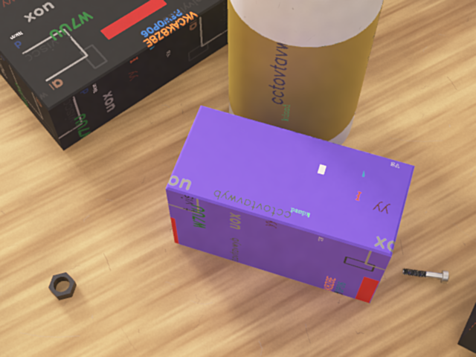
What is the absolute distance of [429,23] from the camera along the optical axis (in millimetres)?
394

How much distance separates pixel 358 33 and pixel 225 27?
0.11 metres

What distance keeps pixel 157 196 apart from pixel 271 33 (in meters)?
0.10

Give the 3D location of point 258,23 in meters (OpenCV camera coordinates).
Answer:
(0.007, -0.055, 0.277)

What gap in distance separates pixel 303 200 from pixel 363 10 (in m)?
0.07

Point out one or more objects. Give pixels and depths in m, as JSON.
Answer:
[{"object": "box", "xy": [287, 203], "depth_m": 0.288}]

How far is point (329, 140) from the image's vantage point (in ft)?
1.13

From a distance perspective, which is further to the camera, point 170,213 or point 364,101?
point 364,101

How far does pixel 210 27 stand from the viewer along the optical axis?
1.197 feet

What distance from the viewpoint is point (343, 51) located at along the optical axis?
286mm

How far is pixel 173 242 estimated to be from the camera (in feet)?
1.10

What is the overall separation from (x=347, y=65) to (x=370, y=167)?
4.0 centimetres

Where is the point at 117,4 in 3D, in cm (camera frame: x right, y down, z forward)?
(-5.5, -7.9, 35.4)

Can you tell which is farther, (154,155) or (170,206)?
(154,155)

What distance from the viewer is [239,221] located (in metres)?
0.29

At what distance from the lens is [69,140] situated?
1.161 feet

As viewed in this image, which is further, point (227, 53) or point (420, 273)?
point (227, 53)

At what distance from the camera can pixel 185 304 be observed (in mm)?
323
